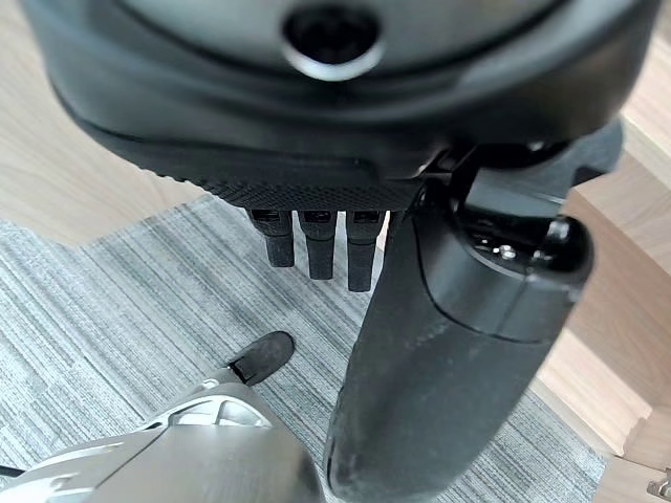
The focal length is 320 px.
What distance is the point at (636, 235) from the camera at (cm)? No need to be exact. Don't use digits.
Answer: fifty-three centimetres
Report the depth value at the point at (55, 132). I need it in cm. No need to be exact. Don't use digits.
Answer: twenty-six centimetres
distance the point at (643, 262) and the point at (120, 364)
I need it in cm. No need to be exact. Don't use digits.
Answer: eighty-five centimetres
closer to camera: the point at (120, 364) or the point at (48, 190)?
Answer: the point at (48, 190)
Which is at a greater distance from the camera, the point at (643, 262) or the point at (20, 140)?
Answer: the point at (643, 262)
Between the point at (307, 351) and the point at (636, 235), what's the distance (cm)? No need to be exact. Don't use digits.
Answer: fifty-eight centimetres
